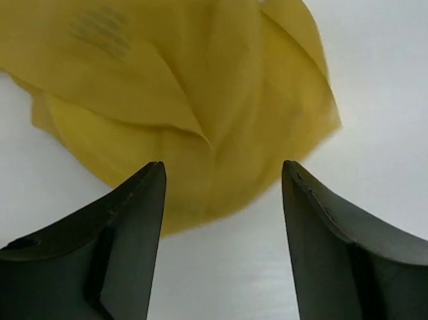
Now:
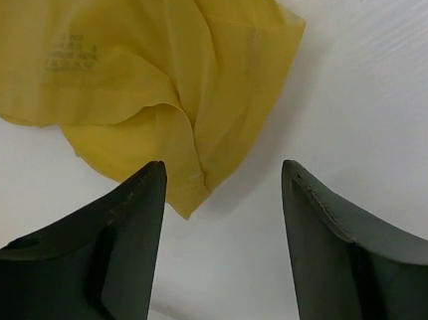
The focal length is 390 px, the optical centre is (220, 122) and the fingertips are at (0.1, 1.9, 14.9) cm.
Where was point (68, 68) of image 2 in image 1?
[94, 42]
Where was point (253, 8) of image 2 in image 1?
[307, 91]
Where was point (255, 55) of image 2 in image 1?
[288, 128]
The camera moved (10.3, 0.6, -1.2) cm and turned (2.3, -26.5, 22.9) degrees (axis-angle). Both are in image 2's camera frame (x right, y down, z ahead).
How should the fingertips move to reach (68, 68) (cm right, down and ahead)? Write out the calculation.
In image 1: (94, 42)
Lens distortion: small
Corrected for the turn = (94, 42) rotated by (-2.3, 26.5, -22.9) degrees = (258, 79)
Parallax in x = 258 - 68 = 190 px
Pixels from centre = 258 - 220 = 38 px
Depth = (focal length * move right - pixels from centre * move ahead) / parallax = (390 * 10.3 - 38 * (-1.2)) / 190 = (4017 - (-45.6)) / 190 = 4062.6 / 190 = 21.4 cm
Right of the camera = (x - centre x) * depth / focal length = (68 - 220) * 21.4 / 390 = -8.3 cm
Down from the camera = (y - centre y) * depth / focal length = (68 - 122) * 21.4 / 390 = -3.0 cm
From the fingertips = (right, down, depth) - fingertips = (-8.3, -3.0, 21.4) - (0.1, 1.9, 14.9) = (-8.4, -4.9, 6.5) cm
Between the fingers? no
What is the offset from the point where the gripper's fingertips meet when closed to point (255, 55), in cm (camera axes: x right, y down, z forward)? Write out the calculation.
In image 1: (288, 128)
Lens distortion: small
Corrected for the turn = (288, 128) rotated by (-2.3, 26.5, -22.9) degrees = (501, 72)
Parallax in x = 501 - 255 = 246 px
Pixels from centre = 501 - 220 = 281 px
Depth = (focal length * move right - pixels from centre * move ahead) / parallax = (390 * 10.3 - 281 * (-1.2)) / 246 = (4017 - (-337.2)) / 246 = 4354.2 / 246 = 17.7 cm
Right of the camera = (x - centre x) * depth / focal length = (255 - 220) * 17.7 / 390 = 1.6 cm
Down from the camera = (y - centre y) * depth / focal length = (55 - 122) * 17.7 / 390 = -3.0 cm
From the fingertips = (right, down, depth) - fingertips = (1.6, -3.0, 17.7) - (0.1, 1.9, 14.9) = (1.5, -4.9, 2.8) cm
Between the fingers? no
